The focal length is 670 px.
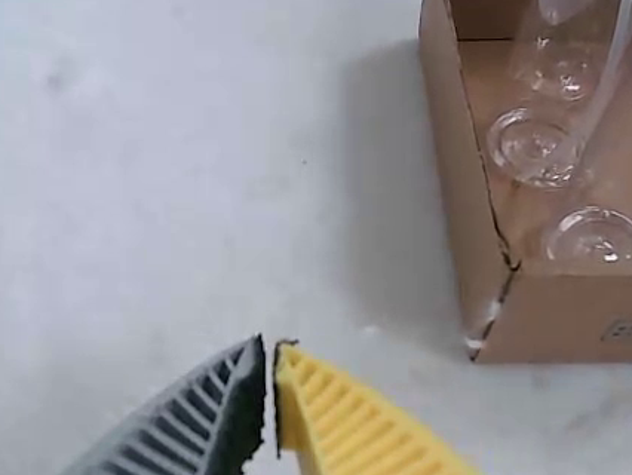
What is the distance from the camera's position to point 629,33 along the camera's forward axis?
0.599 ft

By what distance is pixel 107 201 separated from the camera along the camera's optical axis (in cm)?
23.6

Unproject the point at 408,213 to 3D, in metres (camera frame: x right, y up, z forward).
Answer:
(0.032, 0.009, 0.234)

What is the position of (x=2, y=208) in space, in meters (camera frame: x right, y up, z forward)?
(-0.110, 0.010, 0.234)

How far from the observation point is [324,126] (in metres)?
0.257

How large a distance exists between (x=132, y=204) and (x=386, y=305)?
0.314ft

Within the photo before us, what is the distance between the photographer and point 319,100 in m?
0.265

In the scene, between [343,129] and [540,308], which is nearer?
[540,308]

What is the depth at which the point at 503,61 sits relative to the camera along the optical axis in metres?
0.277

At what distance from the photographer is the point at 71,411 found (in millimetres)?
193

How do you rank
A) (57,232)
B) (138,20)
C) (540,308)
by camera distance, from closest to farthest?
(540,308) → (57,232) → (138,20)

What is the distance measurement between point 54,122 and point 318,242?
116 millimetres

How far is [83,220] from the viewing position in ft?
0.759

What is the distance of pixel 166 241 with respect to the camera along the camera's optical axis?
227 mm

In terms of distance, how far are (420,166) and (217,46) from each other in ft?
0.344

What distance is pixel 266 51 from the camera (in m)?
0.282

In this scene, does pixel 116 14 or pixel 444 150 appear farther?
pixel 116 14

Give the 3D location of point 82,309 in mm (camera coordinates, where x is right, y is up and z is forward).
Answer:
(-74, -23, 212)

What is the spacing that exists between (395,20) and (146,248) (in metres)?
0.152

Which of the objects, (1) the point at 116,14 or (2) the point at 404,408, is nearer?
(2) the point at 404,408

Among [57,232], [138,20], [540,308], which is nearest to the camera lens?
[540,308]

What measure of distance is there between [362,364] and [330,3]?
0.572 ft

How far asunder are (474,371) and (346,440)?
108 millimetres
